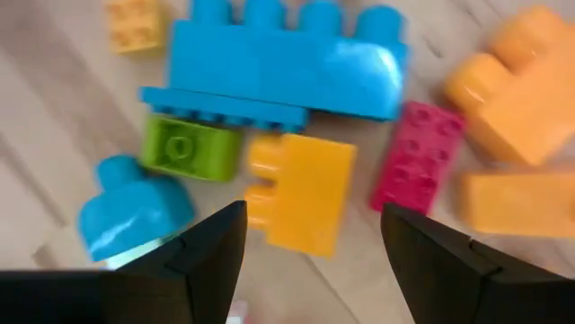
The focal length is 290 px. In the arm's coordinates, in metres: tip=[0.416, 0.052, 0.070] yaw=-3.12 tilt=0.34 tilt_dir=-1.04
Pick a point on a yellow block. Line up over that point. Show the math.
Yellow block: at (301, 189)
Going straight down, the gripper lands at: (323, 192)
Offset right in the picture ~ -0.012 m
Offset up in the picture ~ 0.001 m
Picture right, in the arm's axes = (cos(yaw), sin(yaw)) = (cos(-3.12), sin(-3.12)) = (-1.000, -0.022)
Picture up, in the arm's axes = (-sin(yaw), cos(yaw)) = (0.022, -1.000)
Move = offset right * picture right + offset up * picture up = -0.012 * (-1.000, -0.022) + 0.001 * (0.022, -1.000) = (0.012, -0.001) m
New position = tip + move = (0.416, 0.052) + (0.012, -0.001) = (0.428, 0.051) m
Length of the move = sqrt(0.012**2 + (-0.001)**2) = 0.012 m
Already lined up (within 0.02 m)? 0.012 < 0.02, so yes
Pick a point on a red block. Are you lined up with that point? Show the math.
Red block: at (418, 152)
Going straight down, the gripper lands at: (323, 192)
Offset right in the picture ~ 0.049 m
Offset up in the picture ~ 0.021 m
Picture right, in the arm's axes = (cos(yaw), sin(yaw)) = (cos(-3.12), sin(-3.12)) = (-1.000, -0.022)
Picture up, in the arm's axes = (-sin(yaw), cos(yaw)) = (0.022, -1.000)
Move = offset right * picture right + offset up * picture up = 0.049 * (-1.000, -0.022) + 0.021 * (0.022, -1.000) = (-0.049, -0.022) m
New position = tip + move = (0.416, 0.052) + (-0.049, -0.022) = (0.367, 0.030) m
Length of the move = sqrt((-0.049)**2 + (-0.022)**2) = 0.054 m
Lined up (within 0.02 m)? 0.054 >= 0.02, so no
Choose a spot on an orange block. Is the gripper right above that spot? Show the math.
Orange block: at (512, 82)
Going straight down, the gripper lands at: (323, 192)
Offset right in the picture ~ 0.089 m
Offset up in the picture ~ 0.054 m
Picture right, in the arm's axes = (cos(yaw), sin(yaw)) = (cos(-3.12), sin(-3.12)) = (-1.000, -0.022)
Picture up, in the arm's axes = (-sin(yaw), cos(yaw)) = (0.022, -1.000)
Move = offset right * picture right + offset up * picture up = 0.089 * (-1.000, -0.022) + 0.054 * (0.022, -1.000) = (-0.088, -0.056) m
New position = tip + move = (0.416, 0.052) + (-0.088, -0.056) = (0.328, -0.004) m
Length of the move = sqrt((-0.088)**2 + (-0.056)**2) = 0.104 m
Lined up (within 0.02 m)? 0.104 >= 0.02, so no
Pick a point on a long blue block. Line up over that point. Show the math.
Long blue block: at (279, 63)
Going straight down, the gripper lands at: (323, 192)
Offset right in the picture ~ -0.024 m
Offset up in the picture ~ 0.068 m
Picture right, in the arm's axes = (cos(yaw), sin(yaw)) = (cos(-3.12), sin(-3.12)) = (-1.000, -0.022)
Picture up, in the arm's axes = (-sin(yaw), cos(yaw)) = (0.022, -1.000)
Move = offset right * picture right + offset up * picture up = -0.024 * (-1.000, -0.022) + 0.068 * (0.022, -1.000) = (0.025, -0.067) m
New position = tip + move = (0.416, 0.052) + (0.025, -0.067) = (0.441, -0.015) m
Length of the move = sqrt(0.025**2 + (-0.067)**2) = 0.072 m
Already lined up (within 0.02 m)? 0.072 >= 0.02, so no
